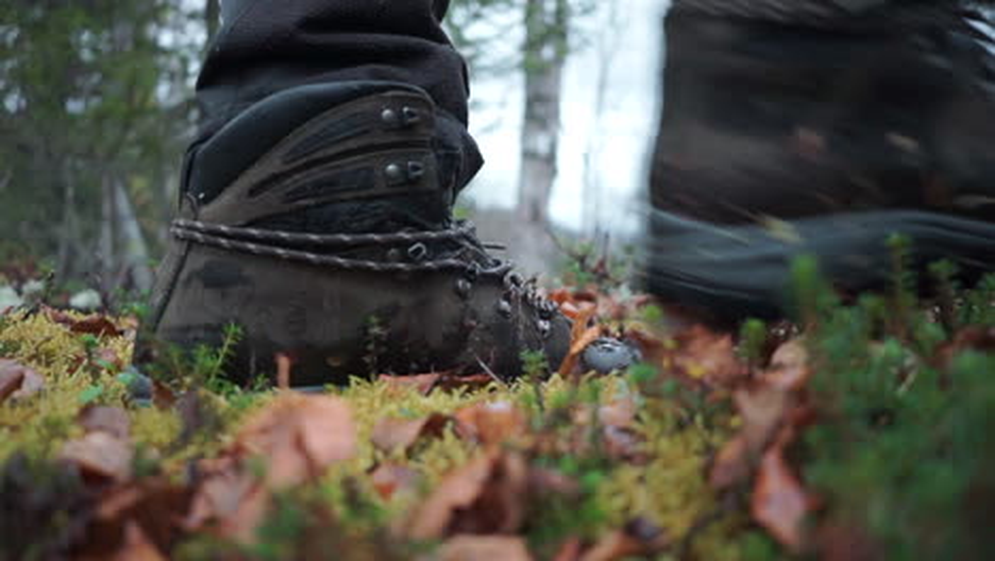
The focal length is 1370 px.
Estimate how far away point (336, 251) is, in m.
0.777
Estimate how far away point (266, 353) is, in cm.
77.9
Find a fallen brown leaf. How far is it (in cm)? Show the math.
Location: (281, 453)
Endpoints: (190, 528), (345, 402)
Span in pixels = sqrt((345 - 190)^2 + (528 - 402)^2) = 200 px
Real span ≈ 7.9 cm
Depth = focal length * real span / span in pixels = 1370 * 7.9 / 200 = 54.1 cm
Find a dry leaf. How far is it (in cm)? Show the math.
Location: (475, 500)
Endpoints: (405, 532), (526, 477)
Span in pixels = sqrt((526 - 405)^2 + (532 - 477)^2) = 133 px
Real span ≈ 5.1 cm
Depth = focal length * real span / span in pixels = 1370 * 5.1 / 133 = 52.5 cm
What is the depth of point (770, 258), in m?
0.669
